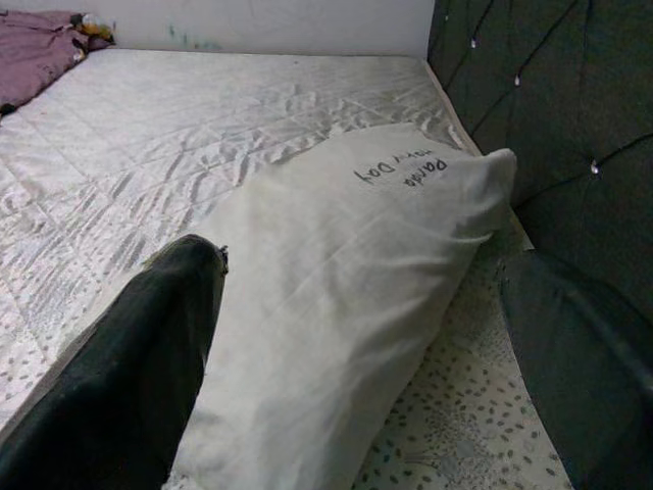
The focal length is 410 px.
the pillow at (337, 275) distance from the spot at pixel (267, 433) (cm) = 15.8
lens-to-pillow at (337, 275) distance (cm) = 41.5
depth to the spot at pixel (464, 86) (cm) = 101.1
measured depth of the spot at pixel (267, 433) (cm) = 31.7
depth reading for the spot at pixel (203, 241) (cm) = 9.4
the spot at pixel (595, 396) camera range (cm) = 6.8
